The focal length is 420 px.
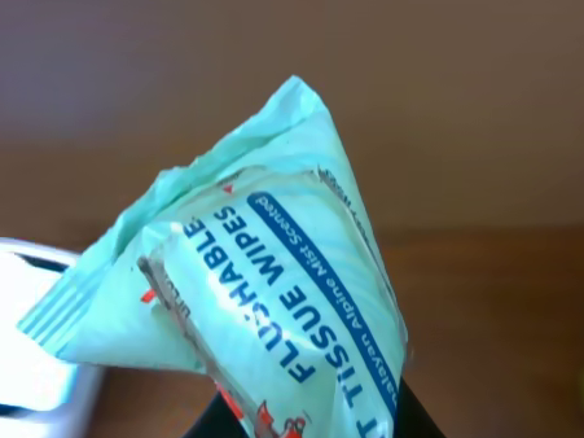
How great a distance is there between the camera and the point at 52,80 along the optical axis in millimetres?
223

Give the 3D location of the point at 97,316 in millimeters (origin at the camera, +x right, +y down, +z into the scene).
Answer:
(-35, 18, 78)

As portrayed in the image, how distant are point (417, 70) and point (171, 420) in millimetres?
284

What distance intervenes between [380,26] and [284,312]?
19.6cm

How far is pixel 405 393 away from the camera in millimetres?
72

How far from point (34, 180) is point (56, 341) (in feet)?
0.80

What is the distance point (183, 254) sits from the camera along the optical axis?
7.2 cm

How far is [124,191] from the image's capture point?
30.6cm

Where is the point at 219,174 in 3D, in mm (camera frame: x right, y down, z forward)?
(-14, -9, 87)

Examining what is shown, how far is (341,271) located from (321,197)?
0.61 inches

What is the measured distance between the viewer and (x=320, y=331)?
68mm

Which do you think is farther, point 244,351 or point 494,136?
point 494,136

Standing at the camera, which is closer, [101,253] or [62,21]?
[101,253]

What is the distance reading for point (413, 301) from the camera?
0.39 meters

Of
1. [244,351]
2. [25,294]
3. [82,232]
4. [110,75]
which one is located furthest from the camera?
[82,232]

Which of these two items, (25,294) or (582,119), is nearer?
(25,294)

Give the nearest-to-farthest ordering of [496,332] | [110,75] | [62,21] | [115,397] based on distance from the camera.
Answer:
1. [62,21]
2. [110,75]
3. [115,397]
4. [496,332]

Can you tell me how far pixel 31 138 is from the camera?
253 mm

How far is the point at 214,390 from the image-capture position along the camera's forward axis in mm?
315

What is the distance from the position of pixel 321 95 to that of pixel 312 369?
212 millimetres

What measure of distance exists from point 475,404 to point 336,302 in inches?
13.29

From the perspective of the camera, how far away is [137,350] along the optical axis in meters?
0.08

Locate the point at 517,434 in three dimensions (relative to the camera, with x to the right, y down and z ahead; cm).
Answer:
(18.6, 17.8, 33.0)
